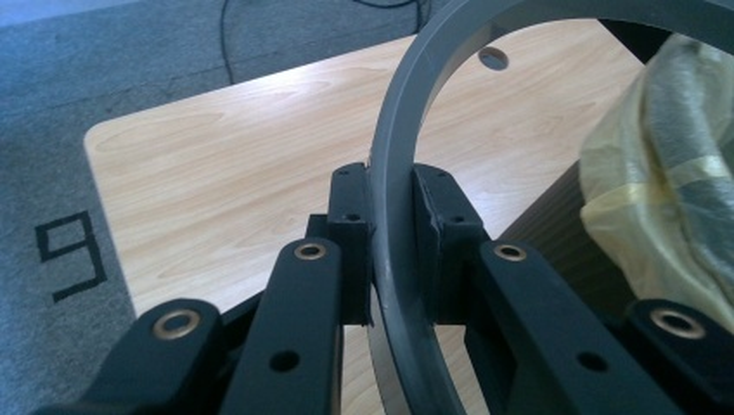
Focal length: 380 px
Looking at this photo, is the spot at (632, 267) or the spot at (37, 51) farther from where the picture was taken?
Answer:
the spot at (37, 51)
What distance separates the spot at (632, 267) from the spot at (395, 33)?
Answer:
153 cm
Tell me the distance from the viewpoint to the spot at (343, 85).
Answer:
50 cm
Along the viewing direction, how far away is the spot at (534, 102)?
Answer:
54 cm
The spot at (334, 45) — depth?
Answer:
144 cm
